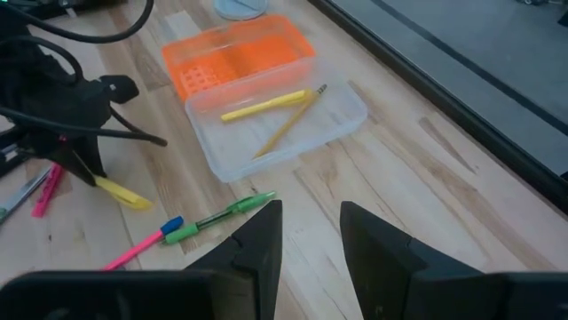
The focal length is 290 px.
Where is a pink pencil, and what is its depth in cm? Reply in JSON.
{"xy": [56, 173], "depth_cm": 35.8}
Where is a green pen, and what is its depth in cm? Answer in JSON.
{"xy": [251, 203], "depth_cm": 33.8}
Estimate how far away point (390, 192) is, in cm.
35.6
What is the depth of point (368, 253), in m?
0.08
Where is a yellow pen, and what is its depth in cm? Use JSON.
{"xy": [296, 97], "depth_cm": 42.2}
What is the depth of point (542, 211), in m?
0.35
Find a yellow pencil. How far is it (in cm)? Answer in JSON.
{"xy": [314, 96], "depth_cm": 43.1}
